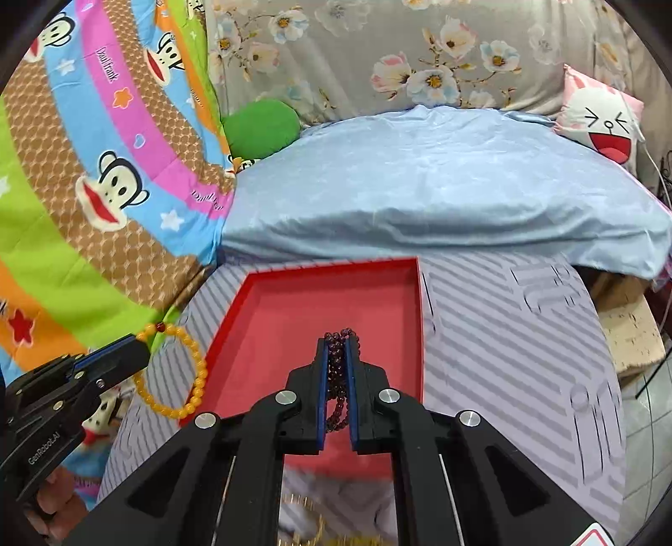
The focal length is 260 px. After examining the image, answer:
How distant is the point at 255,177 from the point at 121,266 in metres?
0.50

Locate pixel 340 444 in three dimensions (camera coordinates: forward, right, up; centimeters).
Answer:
(21.5, 0.3, -15.5)

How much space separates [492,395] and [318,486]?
18.7cm

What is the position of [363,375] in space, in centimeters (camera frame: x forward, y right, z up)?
(9.0, 1.0, -3.4)

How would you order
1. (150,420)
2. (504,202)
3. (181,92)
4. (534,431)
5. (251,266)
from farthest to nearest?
(181,92) > (251,266) > (504,202) > (150,420) > (534,431)

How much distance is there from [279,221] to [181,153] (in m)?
0.44

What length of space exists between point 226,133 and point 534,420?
1.22 metres

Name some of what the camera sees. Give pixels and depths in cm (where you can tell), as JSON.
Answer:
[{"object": "cartoon blanket", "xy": [84, 210]}, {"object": "red tray", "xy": [269, 336], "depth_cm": 33.8}, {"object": "striped grey sheet", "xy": [504, 336], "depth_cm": 24.2}, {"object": "dark purple bead bracelet", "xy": [336, 370]}]

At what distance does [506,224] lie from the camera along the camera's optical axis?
0.37 m

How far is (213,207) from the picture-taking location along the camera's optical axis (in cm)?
61.2

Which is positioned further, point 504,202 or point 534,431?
point 504,202

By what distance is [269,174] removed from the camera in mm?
737

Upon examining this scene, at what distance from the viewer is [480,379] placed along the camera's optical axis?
0.22m

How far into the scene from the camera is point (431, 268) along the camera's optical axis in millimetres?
347

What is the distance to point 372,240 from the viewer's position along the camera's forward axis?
47.3 cm

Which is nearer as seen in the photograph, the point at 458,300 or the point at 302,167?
the point at 458,300

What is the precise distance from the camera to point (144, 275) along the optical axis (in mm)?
445

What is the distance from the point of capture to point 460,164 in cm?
49.8
